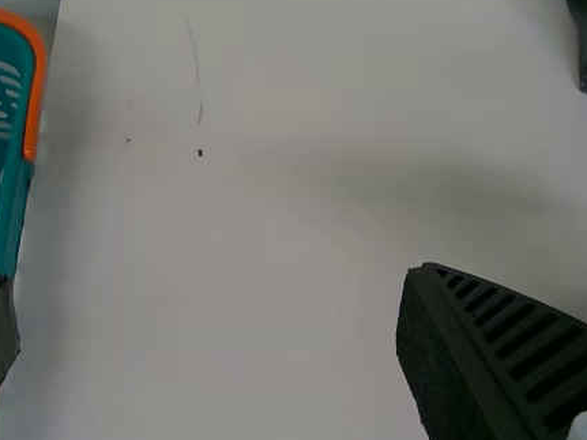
pixel 123,105 distance from viewpoint: 42.8cm
pixel 352,254 z-depth: 42.8cm
pixel 446,22 camera distance: 52.5cm
closer: pixel 422,3 or pixel 105,106: Pixel 105,106
